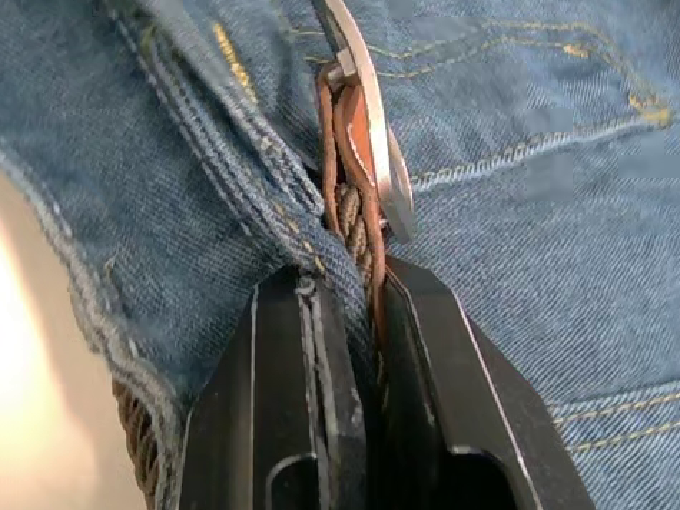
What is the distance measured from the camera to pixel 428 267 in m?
0.105

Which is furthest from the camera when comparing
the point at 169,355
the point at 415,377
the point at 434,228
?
the point at 434,228

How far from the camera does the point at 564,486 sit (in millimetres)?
56

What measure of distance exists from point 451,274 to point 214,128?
5.0cm

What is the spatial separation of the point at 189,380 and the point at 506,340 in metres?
0.056

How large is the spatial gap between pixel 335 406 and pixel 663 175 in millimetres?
115

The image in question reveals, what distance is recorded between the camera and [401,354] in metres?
0.069

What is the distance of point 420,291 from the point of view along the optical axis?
0.076 metres

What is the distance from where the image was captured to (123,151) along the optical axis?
9.9 centimetres

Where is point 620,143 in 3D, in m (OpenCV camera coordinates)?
(0.066, -0.026, 0.138)

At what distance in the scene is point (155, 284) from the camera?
0.303 ft

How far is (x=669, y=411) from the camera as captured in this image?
4.26 inches

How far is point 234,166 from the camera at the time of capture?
92 mm

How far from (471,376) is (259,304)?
0.029 m

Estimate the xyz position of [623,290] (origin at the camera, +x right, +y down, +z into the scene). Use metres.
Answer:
(0.058, 0.007, 0.119)

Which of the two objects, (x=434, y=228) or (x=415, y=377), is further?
(x=434, y=228)

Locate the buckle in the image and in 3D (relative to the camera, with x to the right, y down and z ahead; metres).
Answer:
[380,121], at (0.006, -0.022, 0.093)
